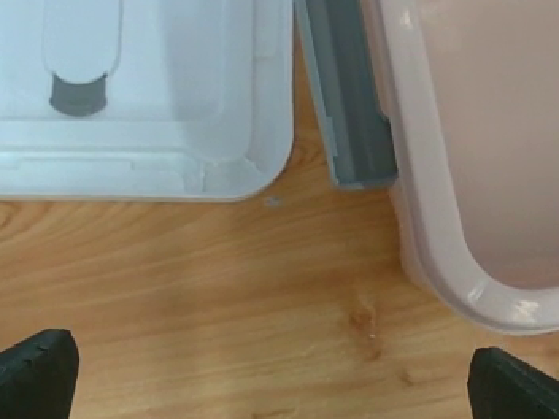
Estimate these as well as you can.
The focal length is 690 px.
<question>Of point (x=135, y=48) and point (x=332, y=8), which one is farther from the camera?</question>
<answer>point (x=135, y=48)</answer>
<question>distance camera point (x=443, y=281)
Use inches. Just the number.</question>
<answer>8</answer>
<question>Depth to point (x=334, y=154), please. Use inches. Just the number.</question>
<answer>9</answer>
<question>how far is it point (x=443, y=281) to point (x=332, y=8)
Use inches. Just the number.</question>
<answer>4</answer>
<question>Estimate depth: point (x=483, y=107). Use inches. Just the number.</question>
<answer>14</answer>
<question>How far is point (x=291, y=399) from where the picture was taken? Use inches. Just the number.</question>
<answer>13</answer>
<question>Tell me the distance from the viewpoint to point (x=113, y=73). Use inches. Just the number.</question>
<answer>14</answer>
